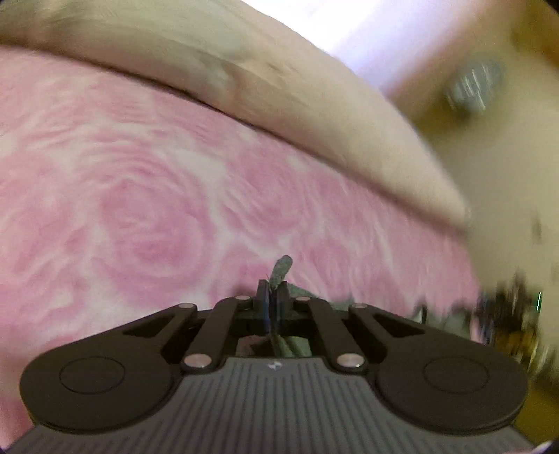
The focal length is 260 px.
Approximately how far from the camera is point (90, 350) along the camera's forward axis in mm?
54

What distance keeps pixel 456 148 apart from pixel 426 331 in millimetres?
2144

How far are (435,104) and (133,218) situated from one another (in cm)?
204.5

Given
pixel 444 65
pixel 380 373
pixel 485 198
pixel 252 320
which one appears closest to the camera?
pixel 380 373

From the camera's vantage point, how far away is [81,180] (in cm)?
13.1

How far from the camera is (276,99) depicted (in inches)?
11.57

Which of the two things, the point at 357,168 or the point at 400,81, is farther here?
the point at 400,81

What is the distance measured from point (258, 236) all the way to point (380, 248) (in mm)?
206

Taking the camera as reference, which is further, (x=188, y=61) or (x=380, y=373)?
(x=188, y=61)

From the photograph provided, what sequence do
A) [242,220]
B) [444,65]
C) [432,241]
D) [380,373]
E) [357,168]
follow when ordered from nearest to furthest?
[380,373]
[242,220]
[357,168]
[432,241]
[444,65]

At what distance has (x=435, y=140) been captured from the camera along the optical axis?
67.03 inches

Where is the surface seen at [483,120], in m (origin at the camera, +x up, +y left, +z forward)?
(0.794, -1.583, 1.365)

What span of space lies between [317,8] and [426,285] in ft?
4.444

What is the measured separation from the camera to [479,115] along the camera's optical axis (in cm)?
137.9

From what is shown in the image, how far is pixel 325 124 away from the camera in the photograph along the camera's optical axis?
338 millimetres

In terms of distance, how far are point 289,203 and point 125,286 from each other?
0.178 m

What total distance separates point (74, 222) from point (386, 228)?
0.400 m

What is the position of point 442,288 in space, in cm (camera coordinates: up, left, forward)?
(-12.9, -34.1, 43.3)

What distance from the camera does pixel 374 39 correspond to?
1.125m

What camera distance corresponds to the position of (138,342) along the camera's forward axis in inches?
2.46

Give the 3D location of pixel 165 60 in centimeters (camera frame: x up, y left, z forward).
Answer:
(17.6, 11.6, 21.7)

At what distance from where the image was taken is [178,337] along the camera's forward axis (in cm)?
7.4
